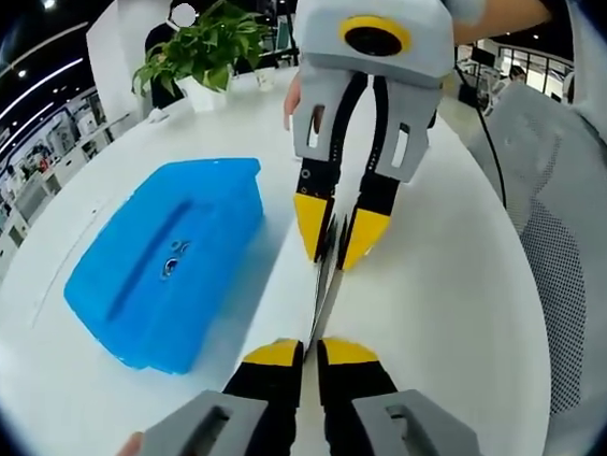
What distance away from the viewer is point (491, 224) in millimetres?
169

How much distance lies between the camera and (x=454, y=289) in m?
0.13

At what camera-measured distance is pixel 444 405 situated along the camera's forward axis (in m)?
0.08

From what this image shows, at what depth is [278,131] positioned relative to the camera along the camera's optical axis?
35.2 cm

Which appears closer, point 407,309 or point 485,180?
point 407,309

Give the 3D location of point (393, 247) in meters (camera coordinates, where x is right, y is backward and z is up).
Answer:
(0.069, -0.164, -0.015)

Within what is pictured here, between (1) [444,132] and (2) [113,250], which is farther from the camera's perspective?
(1) [444,132]

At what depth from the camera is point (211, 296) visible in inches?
5.27

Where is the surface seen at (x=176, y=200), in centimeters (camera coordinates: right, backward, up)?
(-13.8, -21.8, 3.1)

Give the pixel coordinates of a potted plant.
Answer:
(207,48)

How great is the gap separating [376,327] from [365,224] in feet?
0.21

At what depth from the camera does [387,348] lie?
0.11m

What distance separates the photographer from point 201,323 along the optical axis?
12.3 cm

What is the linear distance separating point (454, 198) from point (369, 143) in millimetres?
145

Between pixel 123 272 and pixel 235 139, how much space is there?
0.28 m

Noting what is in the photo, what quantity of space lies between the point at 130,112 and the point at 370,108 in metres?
2.77

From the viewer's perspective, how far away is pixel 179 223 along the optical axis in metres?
0.21

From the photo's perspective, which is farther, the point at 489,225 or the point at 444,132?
the point at 444,132
